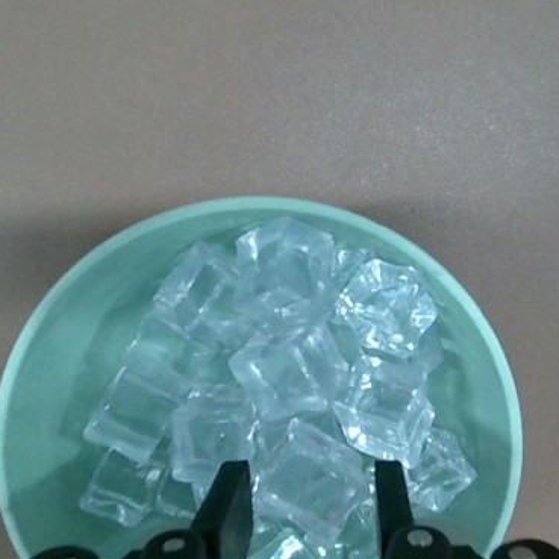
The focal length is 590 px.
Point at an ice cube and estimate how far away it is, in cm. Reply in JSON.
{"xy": [385, 303], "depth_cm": 16.1}
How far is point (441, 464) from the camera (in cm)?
16.9
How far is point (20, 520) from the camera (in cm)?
14.8
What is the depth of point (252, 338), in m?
0.167
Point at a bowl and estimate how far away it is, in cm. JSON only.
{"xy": [65, 356], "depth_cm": 15.5}
